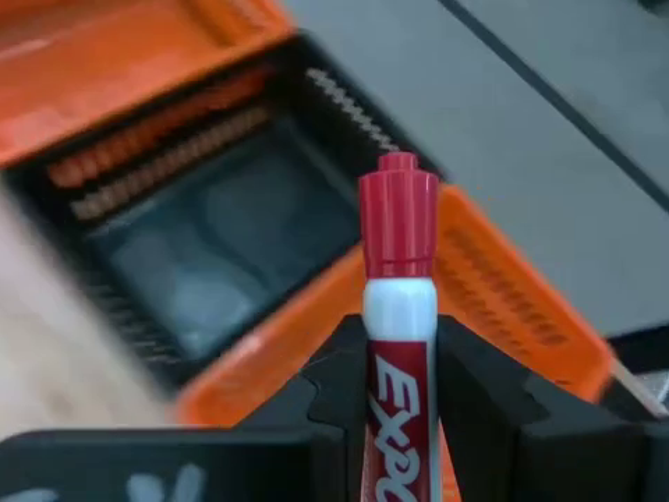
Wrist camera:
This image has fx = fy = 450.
What's the 3D distance the red marker at <396, 299> to the point at <106, 89> (centimetres)? 22.9
What's the 3D distance the point at <144, 247> to the orange bin at <508, 299> (centimetres)? 18.1
What's the 3D distance the point at <78, 377> to the point at <556, 391> (centimetres)? 19.9
What's the 3D distance the point at <28, 66> to the point at <393, 458> (centimetres)? 27.1
